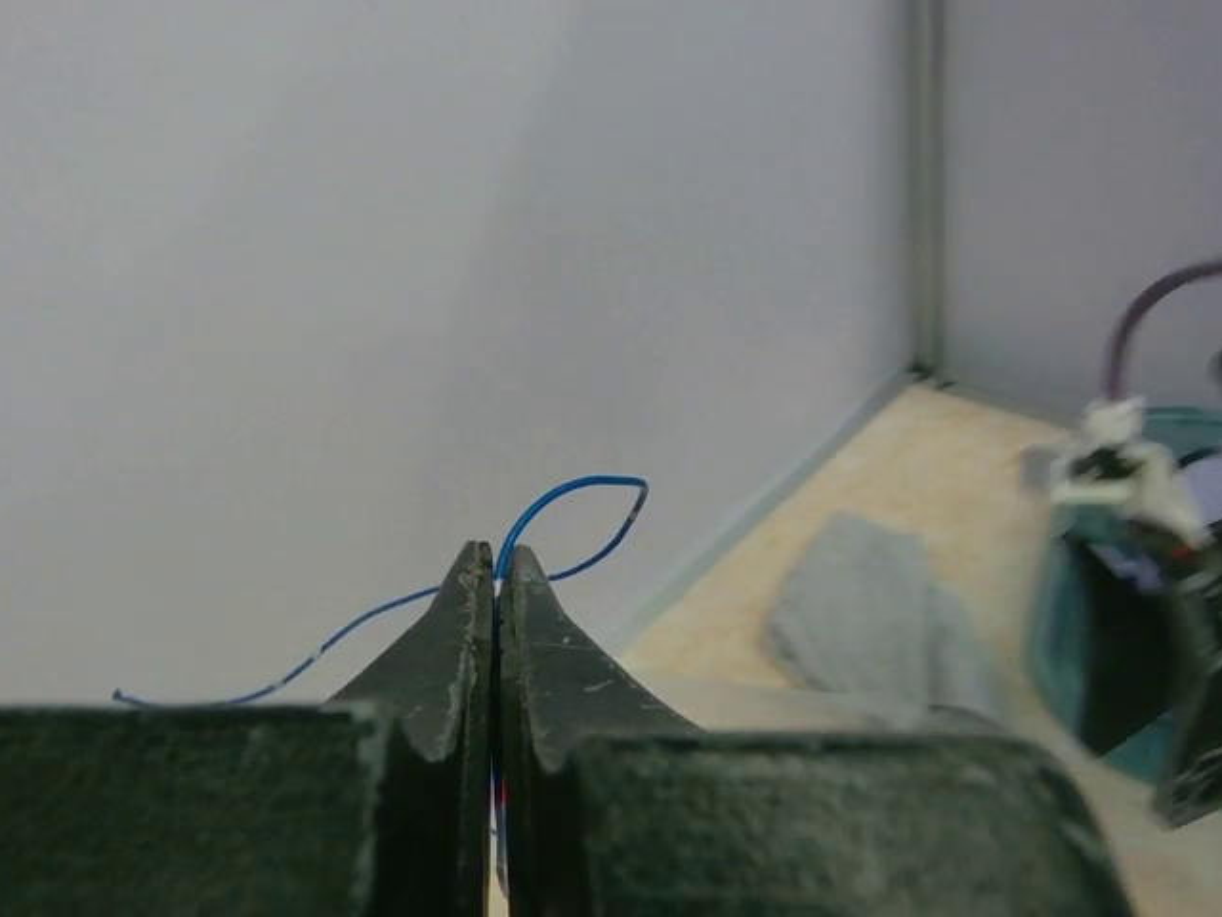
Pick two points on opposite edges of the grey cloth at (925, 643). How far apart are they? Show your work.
Real size ~ 19.8 cm
Edges: (791, 575), (1000, 682)
Size in the image = sqrt((1000 - 791)**2 + (682 - 575)**2) = 235 px
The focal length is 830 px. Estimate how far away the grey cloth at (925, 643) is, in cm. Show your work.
Distance from the camera = focal length * real size / size in the image = 830 * 19.8 / 235 = 69.9 cm
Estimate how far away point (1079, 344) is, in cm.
88.1
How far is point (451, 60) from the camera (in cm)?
55.1
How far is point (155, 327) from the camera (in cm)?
50.1
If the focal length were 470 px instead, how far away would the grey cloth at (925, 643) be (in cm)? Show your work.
Distance from the camera = focal length * real size / size in the image = 470 * 19.8 / 235 = 39.6 cm
